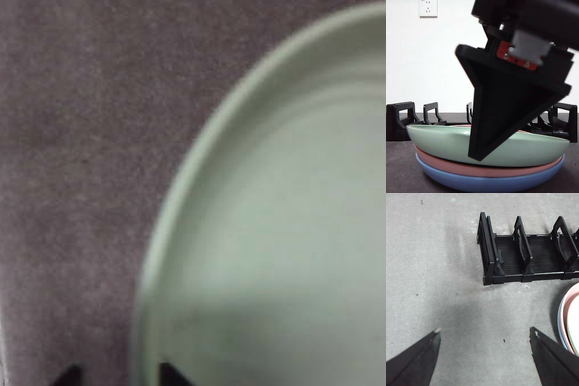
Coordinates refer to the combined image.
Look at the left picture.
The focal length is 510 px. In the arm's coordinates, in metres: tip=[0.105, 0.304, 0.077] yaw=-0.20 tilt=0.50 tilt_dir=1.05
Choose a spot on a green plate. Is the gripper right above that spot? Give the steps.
Green plate: pixel (315, 216)
Spot straight below the gripper: (92, 360)
Offset right in the image: about 0.081 m
Offset up in the image: about 0.053 m
Image right, in the arm's axes = (cos(yaw), sin(yaw)) = (cos(-0.20), sin(-0.20)) = (0.980, -0.199)
Image up, in the arm's axes = (-sin(yaw), cos(yaw)) = (0.199, 0.980)
Move = offset right * image right + offset up * image up = 0.081 * (0.980, -0.199) + 0.053 * (0.199, 0.980) = (0.090, 0.036) m
Goal = tip + move = (0.105, 0.304) + (0.090, 0.036) = (0.195, 0.340) m
Distance to move = sqrt(0.090^2 + 0.036^2) = 0.097 m
Lined up (within 0.02 m)? 0.097 >= 0.02, so no
